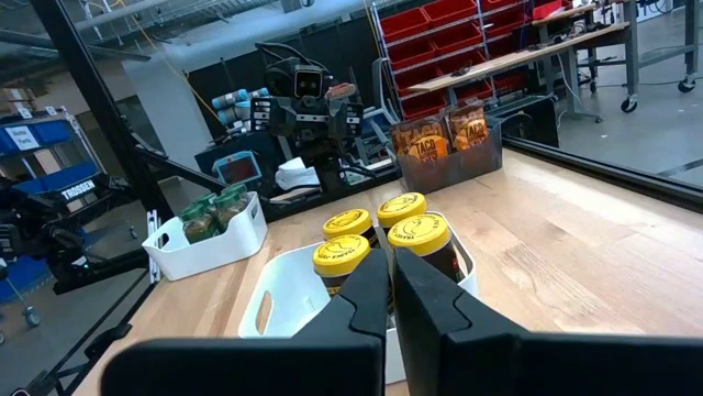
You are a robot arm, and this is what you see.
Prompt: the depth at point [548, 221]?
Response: approximately 43.6 centimeters

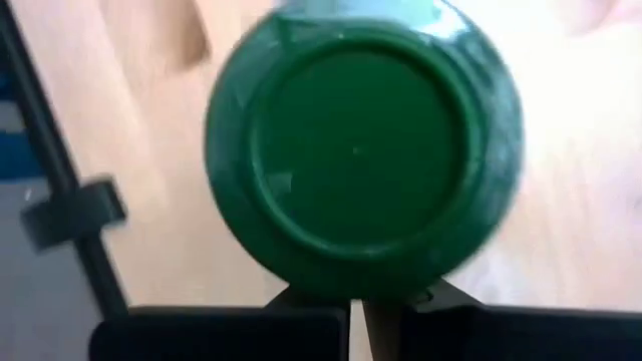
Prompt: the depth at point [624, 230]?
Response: approximately 14.1 centimeters

